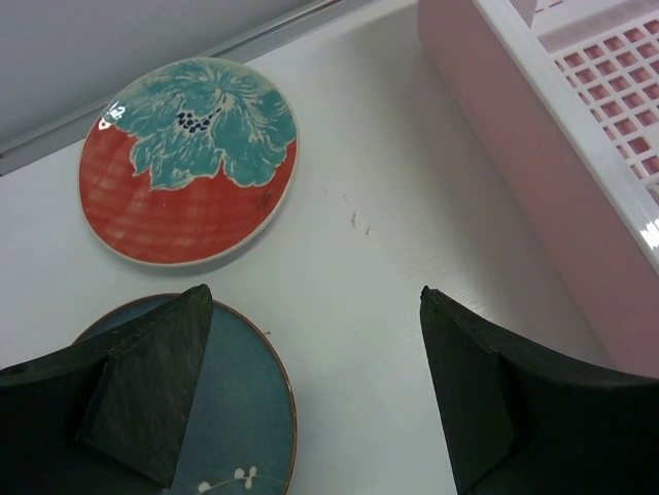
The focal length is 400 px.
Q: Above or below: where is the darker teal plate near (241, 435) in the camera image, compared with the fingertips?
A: Below.
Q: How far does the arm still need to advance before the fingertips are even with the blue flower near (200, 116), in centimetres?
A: 27.9 centimetres.
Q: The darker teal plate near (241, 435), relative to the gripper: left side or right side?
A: Left.
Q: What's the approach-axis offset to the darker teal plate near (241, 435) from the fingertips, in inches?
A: 0.3 inches.
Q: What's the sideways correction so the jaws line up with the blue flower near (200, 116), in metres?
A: Left by 0.124 metres.
